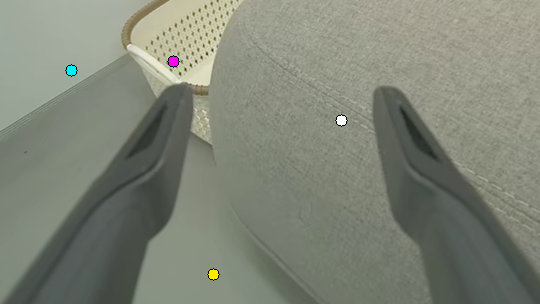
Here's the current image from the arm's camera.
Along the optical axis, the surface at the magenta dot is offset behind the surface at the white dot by 0.48 meters.
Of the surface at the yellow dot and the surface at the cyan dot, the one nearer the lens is the surface at the yellow dot.
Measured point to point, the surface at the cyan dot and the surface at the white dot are 0.52 meters apart.
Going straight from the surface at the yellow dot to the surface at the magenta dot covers 0.39 meters.
